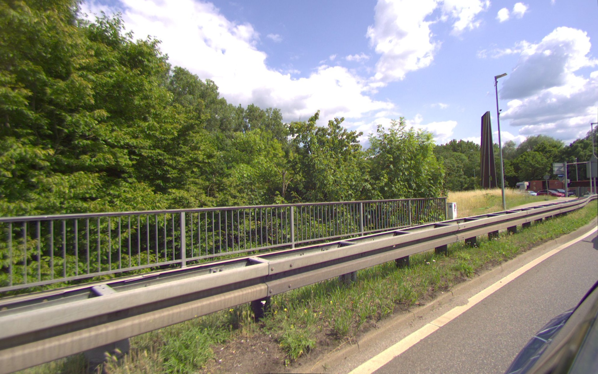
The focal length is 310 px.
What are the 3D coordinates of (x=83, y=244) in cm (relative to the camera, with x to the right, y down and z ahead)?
(-484, 134, 706)

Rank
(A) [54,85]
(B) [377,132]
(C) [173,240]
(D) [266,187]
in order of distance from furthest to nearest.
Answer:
1. (D) [266,187]
2. (B) [377,132]
3. (C) [173,240]
4. (A) [54,85]

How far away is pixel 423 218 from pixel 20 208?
1070cm

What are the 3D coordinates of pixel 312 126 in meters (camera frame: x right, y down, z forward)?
(0.86, -2.65, 14.94)

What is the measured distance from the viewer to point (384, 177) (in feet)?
33.5

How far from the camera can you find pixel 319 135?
15.8 metres

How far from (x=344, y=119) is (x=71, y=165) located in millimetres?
12496

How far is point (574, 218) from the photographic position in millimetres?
11206

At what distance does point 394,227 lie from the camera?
9.41 meters

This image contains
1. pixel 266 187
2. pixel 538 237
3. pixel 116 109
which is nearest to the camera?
pixel 538 237

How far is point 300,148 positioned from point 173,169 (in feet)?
22.6

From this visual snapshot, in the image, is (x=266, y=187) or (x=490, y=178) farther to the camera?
(x=490, y=178)

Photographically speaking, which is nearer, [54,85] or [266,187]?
[54,85]

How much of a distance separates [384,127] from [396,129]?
1185 mm

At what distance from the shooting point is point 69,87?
18.5 feet

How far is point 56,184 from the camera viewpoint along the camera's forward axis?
599 centimetres

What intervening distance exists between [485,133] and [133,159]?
49.8 m

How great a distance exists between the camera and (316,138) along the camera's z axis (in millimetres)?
15958

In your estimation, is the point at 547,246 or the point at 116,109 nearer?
the point at 547,246

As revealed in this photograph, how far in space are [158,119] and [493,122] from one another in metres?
48.2

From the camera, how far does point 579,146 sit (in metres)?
72.8

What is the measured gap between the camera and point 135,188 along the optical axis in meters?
8.33

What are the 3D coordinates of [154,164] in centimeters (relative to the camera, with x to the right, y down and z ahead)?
(-542, -72, 1193)
